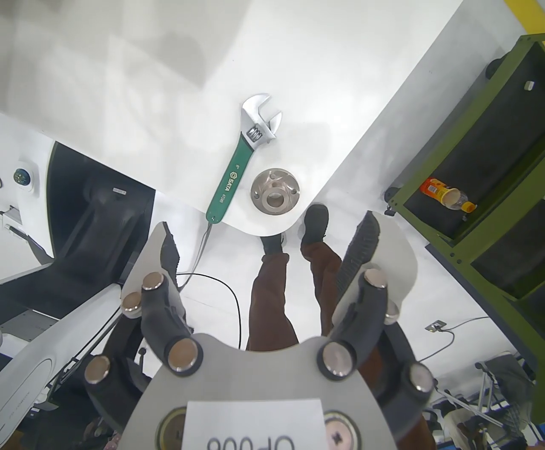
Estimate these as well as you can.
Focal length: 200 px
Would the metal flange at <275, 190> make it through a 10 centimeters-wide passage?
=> yes
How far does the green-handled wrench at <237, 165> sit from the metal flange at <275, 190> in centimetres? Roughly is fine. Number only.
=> 5
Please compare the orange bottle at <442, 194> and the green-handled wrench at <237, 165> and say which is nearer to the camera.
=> green-handled wrench
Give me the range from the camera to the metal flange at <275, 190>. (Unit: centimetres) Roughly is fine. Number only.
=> 23
